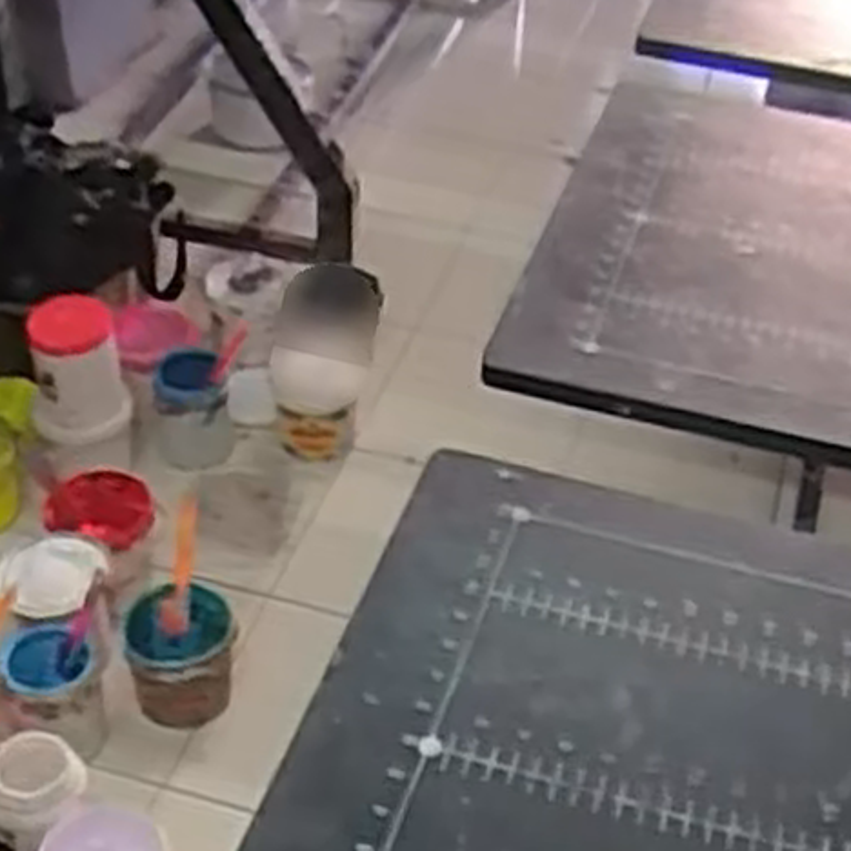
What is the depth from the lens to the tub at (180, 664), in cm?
163.0
